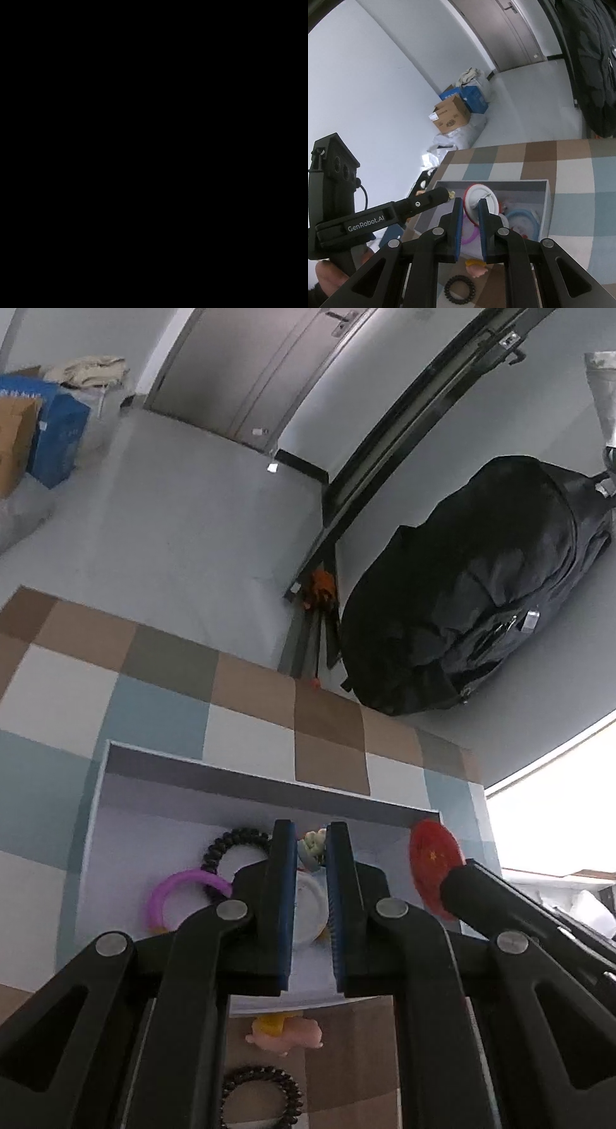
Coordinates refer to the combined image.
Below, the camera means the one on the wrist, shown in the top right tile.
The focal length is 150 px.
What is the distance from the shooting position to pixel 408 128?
110.3cm

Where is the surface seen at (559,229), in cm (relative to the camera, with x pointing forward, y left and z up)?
(13.8, -12.5, -9.5)

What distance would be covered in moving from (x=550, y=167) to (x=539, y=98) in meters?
1.160

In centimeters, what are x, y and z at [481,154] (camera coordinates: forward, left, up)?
(33.3, -4.5, -0.1)

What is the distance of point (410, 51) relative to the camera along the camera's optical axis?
1.103 m

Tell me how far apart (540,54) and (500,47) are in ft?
2.104

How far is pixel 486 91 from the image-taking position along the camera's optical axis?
4.811 feet

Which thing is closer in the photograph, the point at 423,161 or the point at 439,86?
the point at 423,161

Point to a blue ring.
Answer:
[524,218]

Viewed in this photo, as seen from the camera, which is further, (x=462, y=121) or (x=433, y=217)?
(x=462, y=121)

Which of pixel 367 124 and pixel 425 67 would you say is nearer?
pixel 367 124

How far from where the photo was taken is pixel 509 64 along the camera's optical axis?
79.21 inches

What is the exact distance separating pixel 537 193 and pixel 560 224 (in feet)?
0.184

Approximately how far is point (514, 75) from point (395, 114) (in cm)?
166.8

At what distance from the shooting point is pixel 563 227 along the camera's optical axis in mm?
137

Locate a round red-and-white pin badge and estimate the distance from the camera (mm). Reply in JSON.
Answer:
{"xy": [472, 195], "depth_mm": 130}

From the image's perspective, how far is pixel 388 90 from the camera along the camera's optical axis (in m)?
0.966

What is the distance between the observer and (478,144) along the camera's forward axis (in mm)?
1115

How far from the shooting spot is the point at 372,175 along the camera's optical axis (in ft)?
2.885
